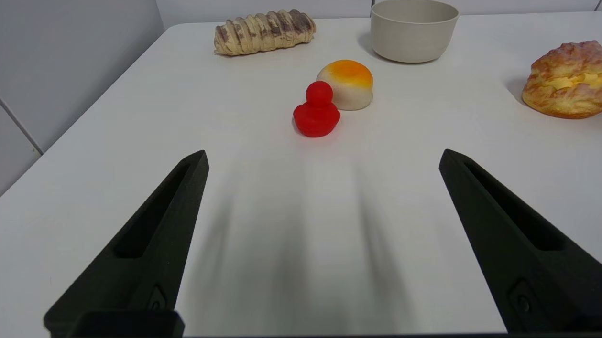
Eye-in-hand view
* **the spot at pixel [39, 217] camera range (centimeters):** 23.8
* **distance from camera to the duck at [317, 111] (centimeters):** 29.3
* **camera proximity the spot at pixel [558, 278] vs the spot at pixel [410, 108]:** spot at pixel [558, 278]
